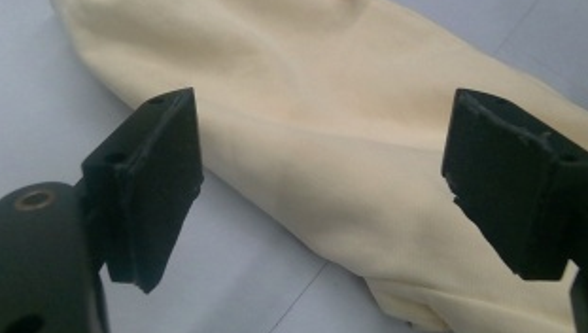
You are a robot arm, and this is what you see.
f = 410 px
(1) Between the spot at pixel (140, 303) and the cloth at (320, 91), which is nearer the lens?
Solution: The spot at pixel (140, 303)
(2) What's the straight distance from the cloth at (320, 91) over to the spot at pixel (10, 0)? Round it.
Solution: About 18 centimetres
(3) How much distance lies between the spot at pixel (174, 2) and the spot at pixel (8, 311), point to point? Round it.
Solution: About 18 centimetres
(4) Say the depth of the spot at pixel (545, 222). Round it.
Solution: About 8 centimetres
